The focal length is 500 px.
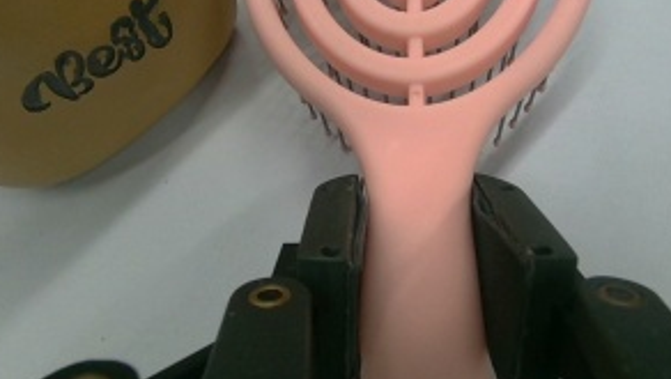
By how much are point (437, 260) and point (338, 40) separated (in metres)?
0.043

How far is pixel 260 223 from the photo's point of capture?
0.396 feet

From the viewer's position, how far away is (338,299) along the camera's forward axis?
0.069 m

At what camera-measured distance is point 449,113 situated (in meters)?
0.087

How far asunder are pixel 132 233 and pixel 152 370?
3.3cm

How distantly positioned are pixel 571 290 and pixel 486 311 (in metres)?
0.016

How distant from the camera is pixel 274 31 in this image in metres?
0.093

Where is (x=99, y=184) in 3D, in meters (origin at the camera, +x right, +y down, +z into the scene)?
(-0.059, -0.001, 0.128)

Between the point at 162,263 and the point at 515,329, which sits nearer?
the point at 515,329

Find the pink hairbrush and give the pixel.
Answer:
[423, 86]

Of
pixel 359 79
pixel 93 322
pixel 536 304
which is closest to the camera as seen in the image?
pixel 536 304

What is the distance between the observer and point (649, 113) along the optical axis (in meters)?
0.122

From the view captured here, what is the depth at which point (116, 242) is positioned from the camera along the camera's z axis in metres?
0.122

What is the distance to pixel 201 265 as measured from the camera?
4.67 inches

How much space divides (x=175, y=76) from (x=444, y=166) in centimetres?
6.9

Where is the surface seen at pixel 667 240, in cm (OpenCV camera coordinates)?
(7.7, 1.2, 11.0)

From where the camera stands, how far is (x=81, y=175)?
0.424 ft

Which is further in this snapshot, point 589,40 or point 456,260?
point 589,40
